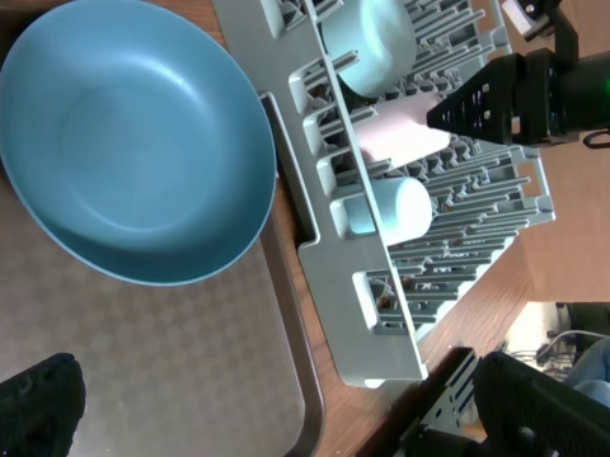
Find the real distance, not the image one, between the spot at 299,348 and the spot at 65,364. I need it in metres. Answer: about 0.326 m
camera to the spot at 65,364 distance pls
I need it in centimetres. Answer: about 8.7 cm
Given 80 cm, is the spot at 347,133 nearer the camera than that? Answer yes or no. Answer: yes
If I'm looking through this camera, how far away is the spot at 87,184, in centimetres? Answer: about 28.2 cm
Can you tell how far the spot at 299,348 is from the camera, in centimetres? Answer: about 39.7 cm
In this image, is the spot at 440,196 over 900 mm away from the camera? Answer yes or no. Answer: no
